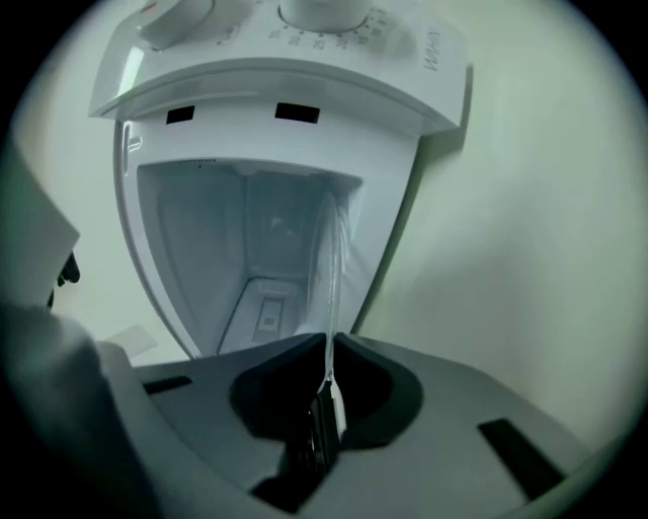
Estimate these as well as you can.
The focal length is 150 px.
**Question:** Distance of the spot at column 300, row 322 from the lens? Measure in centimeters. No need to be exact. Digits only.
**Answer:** 32

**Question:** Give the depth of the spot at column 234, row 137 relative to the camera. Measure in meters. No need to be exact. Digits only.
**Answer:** 0.06

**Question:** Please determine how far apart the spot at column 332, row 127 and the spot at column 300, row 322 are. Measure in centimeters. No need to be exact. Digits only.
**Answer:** 34

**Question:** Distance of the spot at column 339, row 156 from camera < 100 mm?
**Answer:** yes

